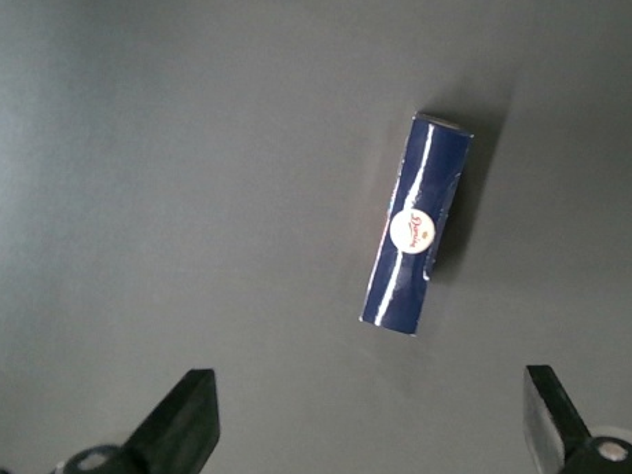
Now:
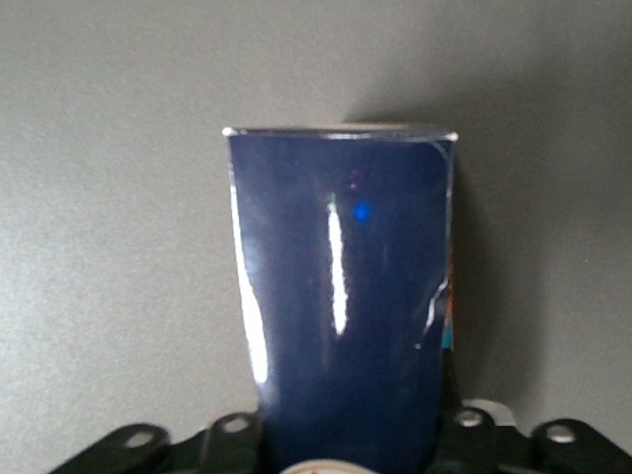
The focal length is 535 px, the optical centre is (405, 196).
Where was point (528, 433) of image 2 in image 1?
[457, 268]
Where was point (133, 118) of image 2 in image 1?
[314, 83]
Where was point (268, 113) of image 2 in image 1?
[378, 97]
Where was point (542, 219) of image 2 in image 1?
[486, 174]
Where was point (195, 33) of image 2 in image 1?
[354, 53]
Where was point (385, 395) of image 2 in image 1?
[433, 197]
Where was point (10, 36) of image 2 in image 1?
[264, 30]
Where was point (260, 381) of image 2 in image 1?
[397, 188]
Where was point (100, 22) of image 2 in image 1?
[311, 36]
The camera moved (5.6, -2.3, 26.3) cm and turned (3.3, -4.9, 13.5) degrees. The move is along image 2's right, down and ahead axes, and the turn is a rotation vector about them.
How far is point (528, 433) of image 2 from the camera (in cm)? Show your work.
In image 1: (457, 268)
Lens distortion: small
Corrected for the turn = (457, 268) rotated by (-3.3, 4.9, -13.5) degrees = (523, 281)
Shift in y = 281 - 433 = -152 px
Pixels from centre = 281 - 196 = 85 px
Depth = (focal length · move down - pixels from centre · move ahead) / shift = (535 · (-2.3) - 85 · 26.3) / (-152) = (-1230.5 - 2235.5) / (-152) = -3466 / (-152) = 22.8 cm
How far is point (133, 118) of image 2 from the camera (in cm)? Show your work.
In image 1: (314, 83)
Lens distortion: small
Corrected for the turn = (314, 83) rotated by (-3.3, 4.9, -13.5) degrees = (341, 134)
Shift in x = 341 - 133 = 208 px
Pixels from centre = 341 - 405 = -64 px
Depth = (focal length · move right - pixels from centre · move ahead) / shift = (535 · 5.6 - (-64) · 26.3) / 208 = (2996 - (-1683.2)) / 208 = 4679.2 / 208 = 22.5 cm
